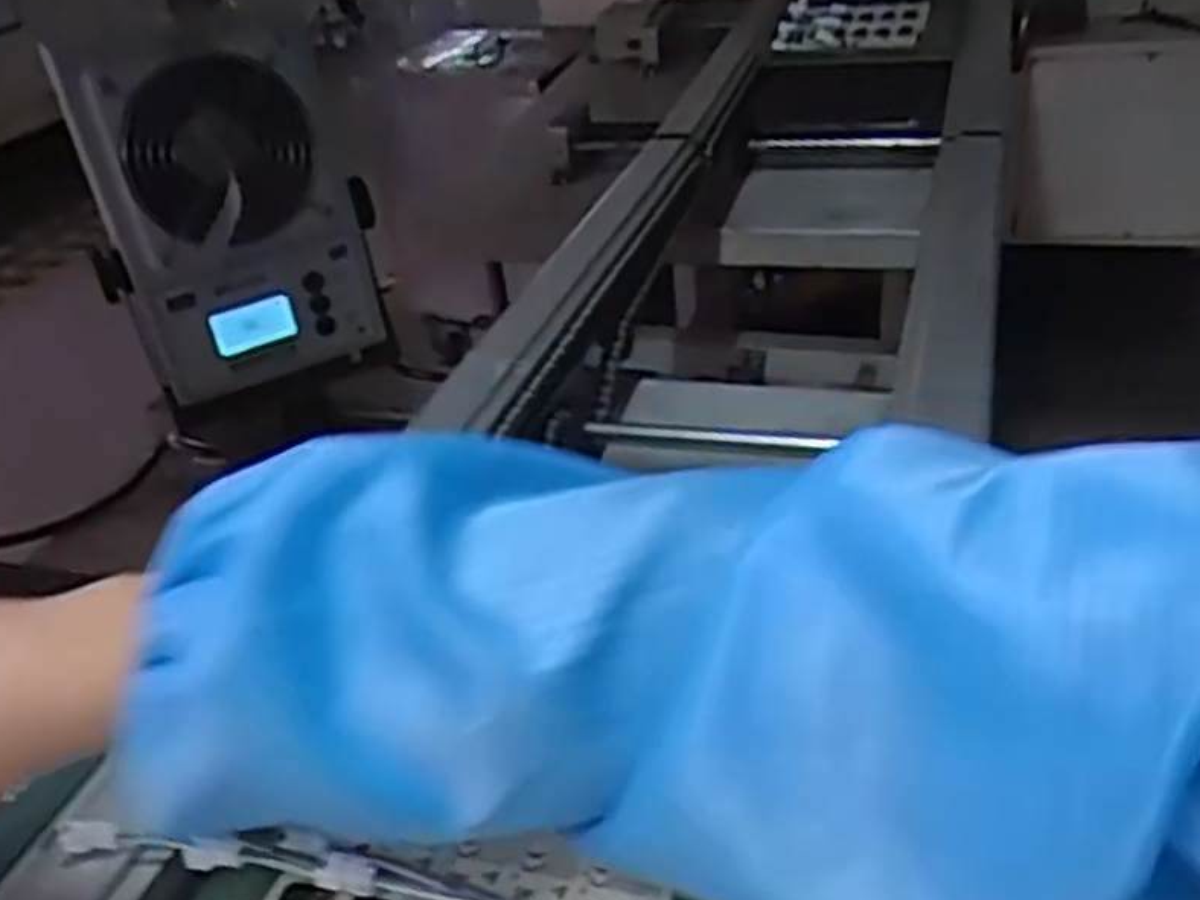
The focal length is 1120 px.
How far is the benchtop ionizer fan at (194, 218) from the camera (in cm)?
70.5
